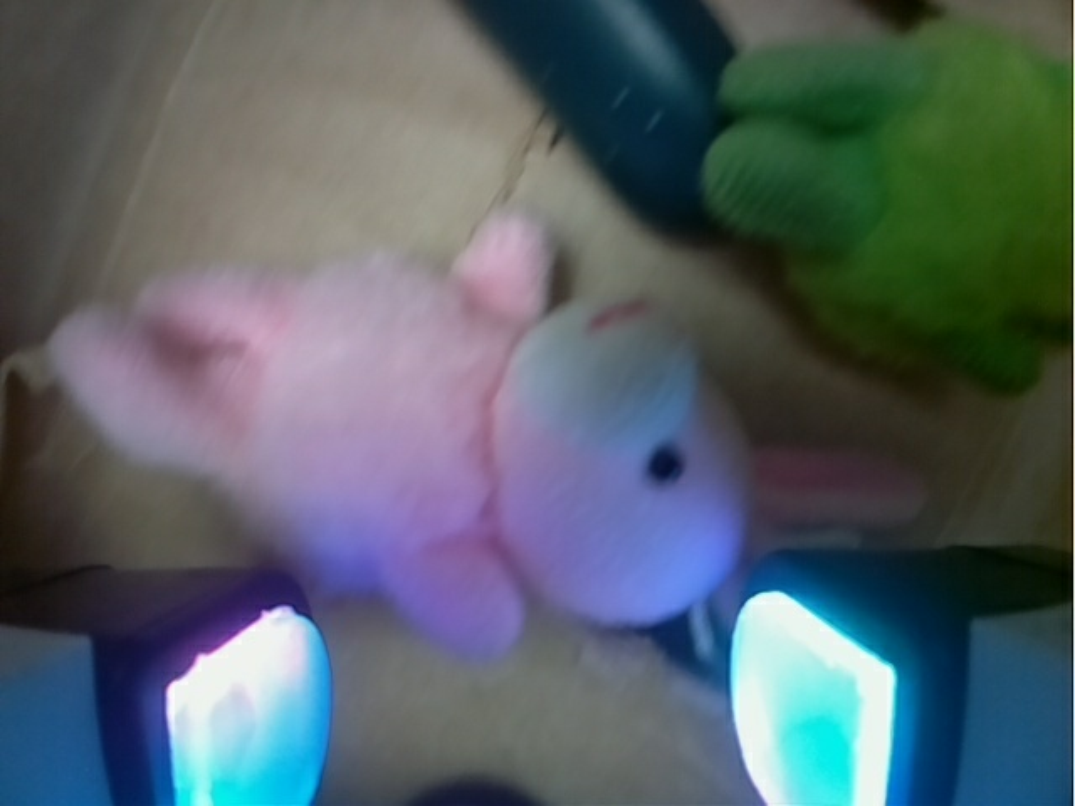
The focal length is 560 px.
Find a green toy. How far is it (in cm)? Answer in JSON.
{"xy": [901, 163], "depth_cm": 5.7}
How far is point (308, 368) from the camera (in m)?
0.060
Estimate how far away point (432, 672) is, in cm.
9.4
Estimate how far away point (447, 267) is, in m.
0.089
